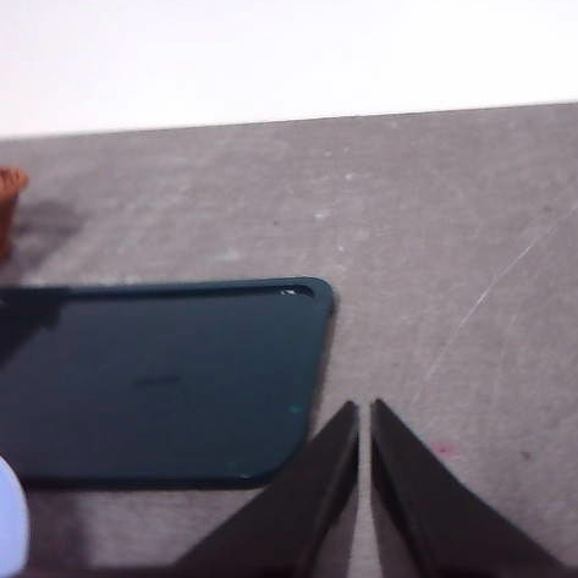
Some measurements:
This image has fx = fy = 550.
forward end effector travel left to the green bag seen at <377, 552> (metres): not in this picture
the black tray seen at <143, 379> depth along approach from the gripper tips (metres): 0.172
